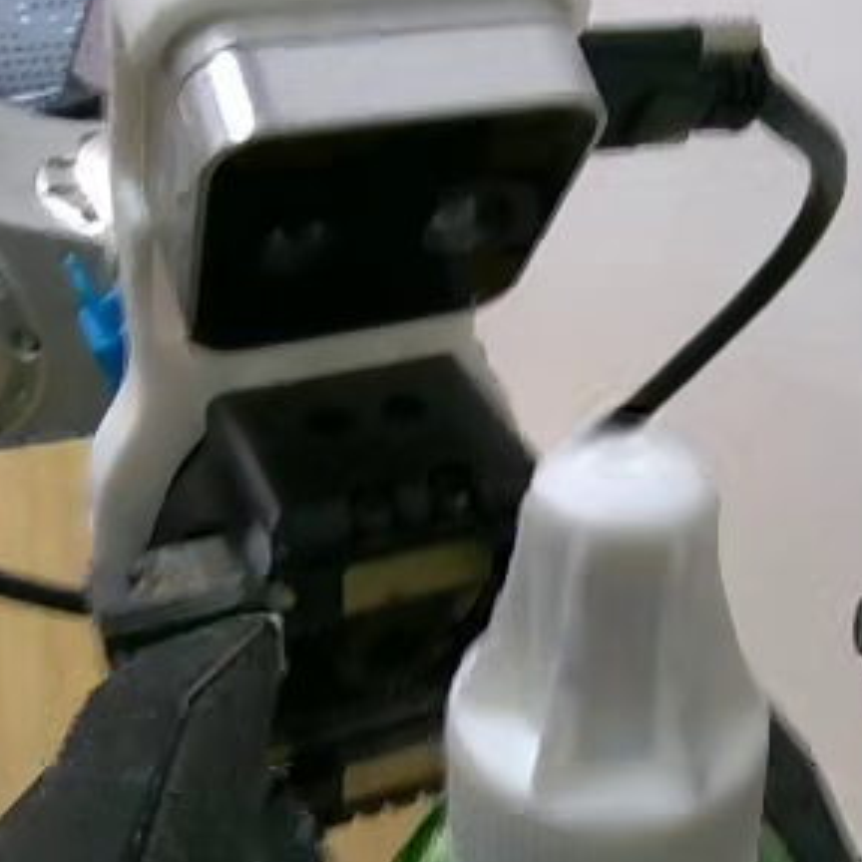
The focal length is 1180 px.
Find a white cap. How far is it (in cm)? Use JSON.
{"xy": [606, 737], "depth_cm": 8.5}
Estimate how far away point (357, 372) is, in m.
0.154
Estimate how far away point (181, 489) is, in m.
0.157
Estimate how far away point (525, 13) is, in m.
0.114
